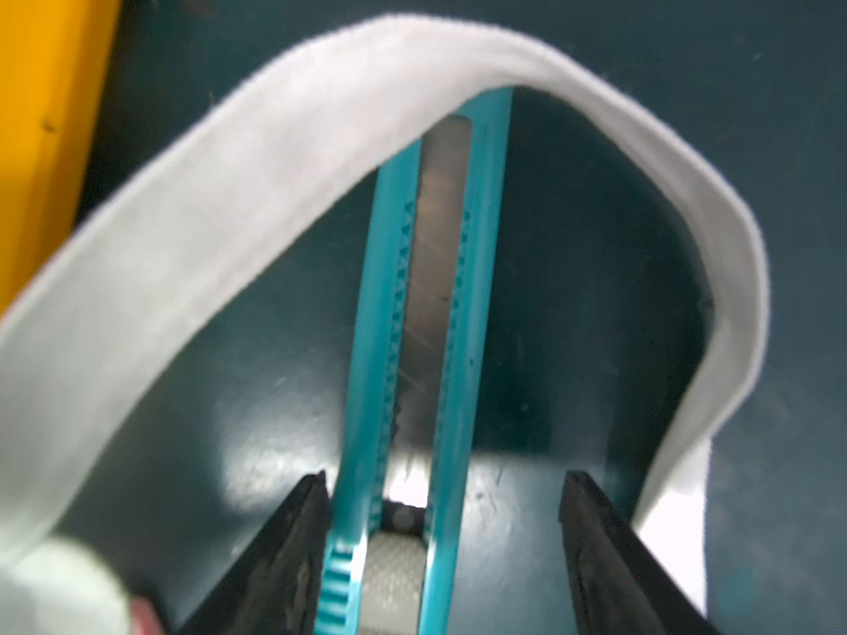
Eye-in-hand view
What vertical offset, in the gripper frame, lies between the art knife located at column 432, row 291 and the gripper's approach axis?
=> Just 0.037 m up.
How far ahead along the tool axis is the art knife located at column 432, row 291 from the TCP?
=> About 0.023 m along the axis.
